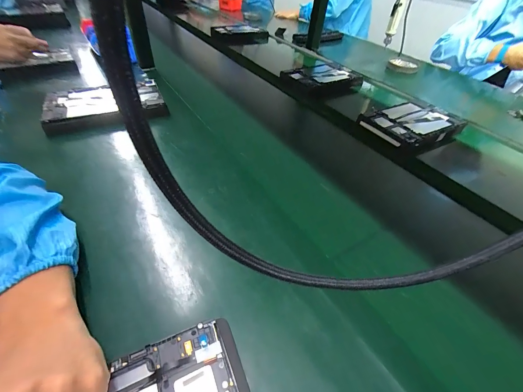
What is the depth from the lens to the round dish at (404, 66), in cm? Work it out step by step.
Edge pixels: (388, 61), (416, 71)
Real size across the line of sight ≈ 11.8 cm
Size in pixels = √((416 - 388)² + (71 - 61)²) = 30 px
Focal length ≈ 250 px
Distance = focal length · real size / size in pixels = 250 · 11.8 / 30 = 98.3 cm
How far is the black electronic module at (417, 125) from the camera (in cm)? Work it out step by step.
Edge pixels: (356, 120), (465, 125)
Real size across the line of sight ≈ 27.9 cm
Size in pixels = √((465 - 356)² + (125 - 120)²) = 109 px
Distance = focal length · real size / size in pixels = 250 · 27.9 / 109 = 64.0 cm
